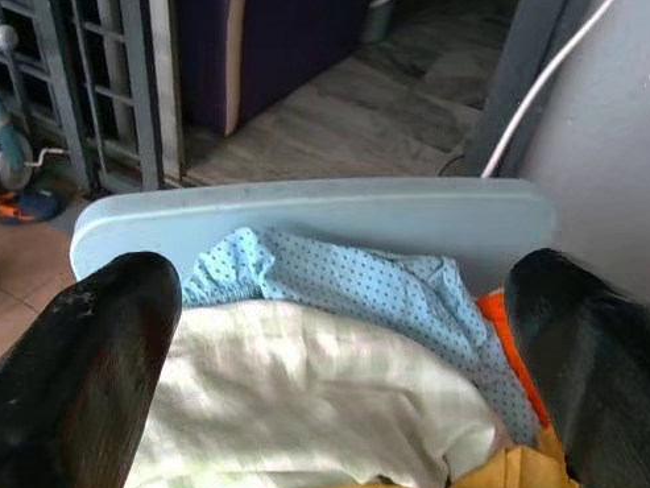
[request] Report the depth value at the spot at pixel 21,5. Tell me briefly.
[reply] The camera is 99.9 centimetres from the spot at pixel 21,5.
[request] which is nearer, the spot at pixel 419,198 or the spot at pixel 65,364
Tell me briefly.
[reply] the spot at pixel 65,364
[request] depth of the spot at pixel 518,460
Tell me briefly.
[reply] That's 30.7 centimetres.
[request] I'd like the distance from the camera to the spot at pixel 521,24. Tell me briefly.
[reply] 67.6 centimetres or so.
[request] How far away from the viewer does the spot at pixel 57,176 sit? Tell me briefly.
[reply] Looks like 122.5 centimetres.
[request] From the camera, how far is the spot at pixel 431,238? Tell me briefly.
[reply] Estimated at 40.3 centimetres.
